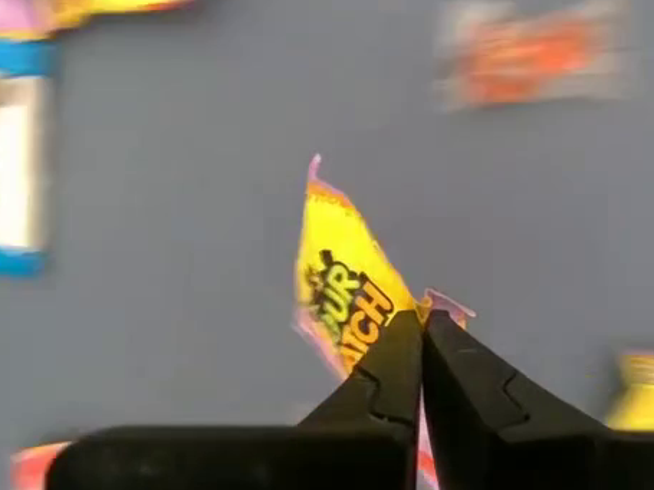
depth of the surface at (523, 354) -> About 0.189 meters from the camera.
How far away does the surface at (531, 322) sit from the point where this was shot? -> About 0.186 meters.
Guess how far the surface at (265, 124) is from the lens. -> Around 0.192 meters.
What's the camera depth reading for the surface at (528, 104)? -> The camera is 0.174 meters from the surface at (528, 104).
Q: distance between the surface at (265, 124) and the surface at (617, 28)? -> Estimated: 0.141 meters.
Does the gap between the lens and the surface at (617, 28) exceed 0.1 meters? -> Yes
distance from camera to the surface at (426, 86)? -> Maybe 0.179 meters.
